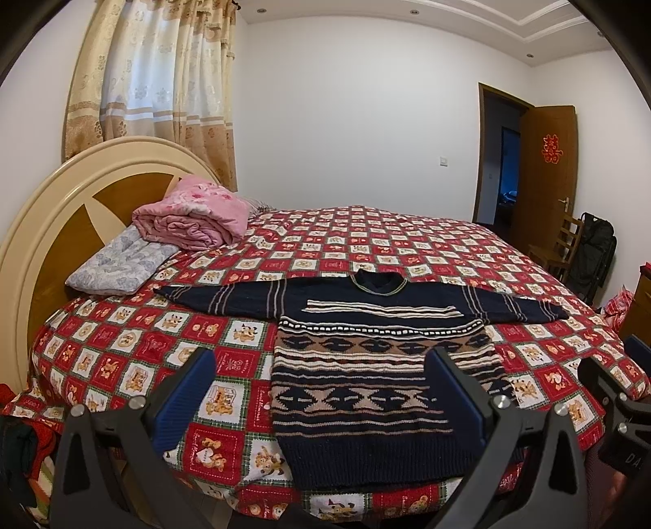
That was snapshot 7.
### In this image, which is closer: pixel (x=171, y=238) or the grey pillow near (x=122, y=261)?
It looks like the grey pillow near (x=122, y=261) is nearer.

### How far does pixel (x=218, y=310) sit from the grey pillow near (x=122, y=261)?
21.6 inches or so.

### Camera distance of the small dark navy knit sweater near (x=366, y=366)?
Somewhere near 16.0 inches.

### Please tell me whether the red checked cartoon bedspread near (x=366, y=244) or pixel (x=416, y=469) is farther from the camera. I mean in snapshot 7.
The more distant is the red checked cartoon bedspread near (x=366, y=244).

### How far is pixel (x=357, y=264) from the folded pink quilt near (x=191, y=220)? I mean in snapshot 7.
Estimated: 26.7 inches.

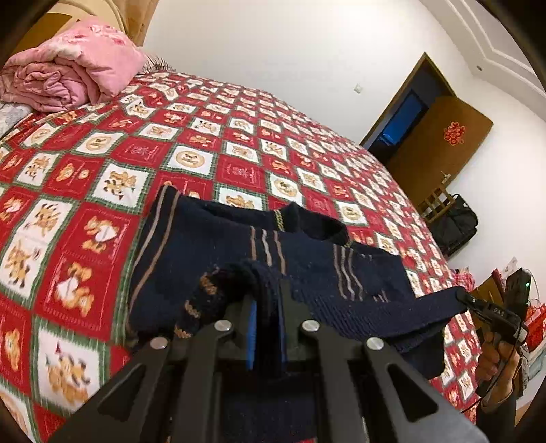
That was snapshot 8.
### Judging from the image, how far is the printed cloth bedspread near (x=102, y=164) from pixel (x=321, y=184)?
It's about 19.6 inches.

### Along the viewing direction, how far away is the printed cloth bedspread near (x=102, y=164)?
Its depth is about 9.5 inches.

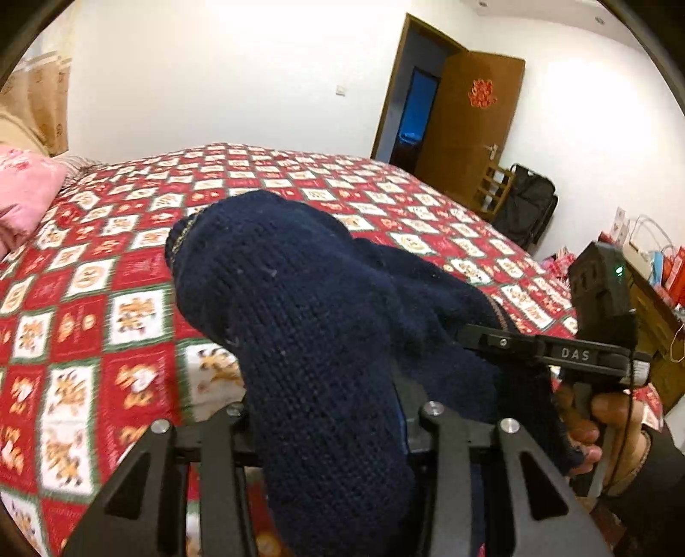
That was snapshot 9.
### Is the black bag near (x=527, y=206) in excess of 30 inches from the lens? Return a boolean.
true

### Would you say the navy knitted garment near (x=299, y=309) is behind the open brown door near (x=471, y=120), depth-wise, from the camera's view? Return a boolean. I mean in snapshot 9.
false

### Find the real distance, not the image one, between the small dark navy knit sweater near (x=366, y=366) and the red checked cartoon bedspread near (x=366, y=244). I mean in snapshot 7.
Straight line: 26.4 inches.

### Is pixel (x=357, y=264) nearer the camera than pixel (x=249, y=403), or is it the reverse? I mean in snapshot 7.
Pixel (x=249, y=403), I think.

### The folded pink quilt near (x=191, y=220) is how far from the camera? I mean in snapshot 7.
Close to 35.6 inches.

